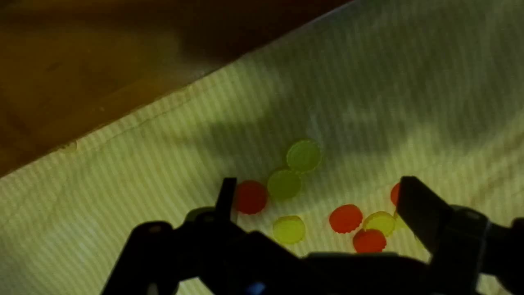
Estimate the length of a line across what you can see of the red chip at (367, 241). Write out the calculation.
True size ≈ 3.3 cm
Opposite edges: (352, 241), (386, 241)
Size in the image = 386 − 352 = 34 px
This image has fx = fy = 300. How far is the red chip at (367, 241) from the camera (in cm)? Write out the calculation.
Distance = focal length × true size / size in the image = 300 × 3.3 / 34 = 29.1 cm
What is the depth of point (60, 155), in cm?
25.6
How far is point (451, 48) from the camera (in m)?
0.235
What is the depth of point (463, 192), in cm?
27.5
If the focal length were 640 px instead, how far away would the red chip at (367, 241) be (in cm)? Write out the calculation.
Distance = focal length × true size / size in the image = 640 × 3.3 / 34 = 62.1 cm
